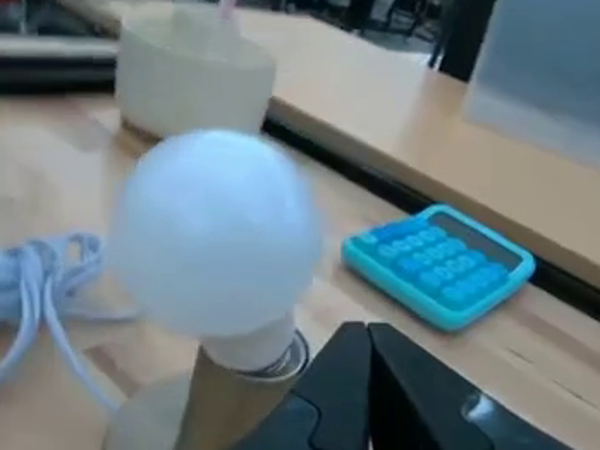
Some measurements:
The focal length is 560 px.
Question: Check whether the width of the white globe near (215,234) is under 5 inches.
Answer: Yes.

Question: Would you say the white globe near (215,234) or the calculator near (434,258) is farther from the camera?
Answer: calculator

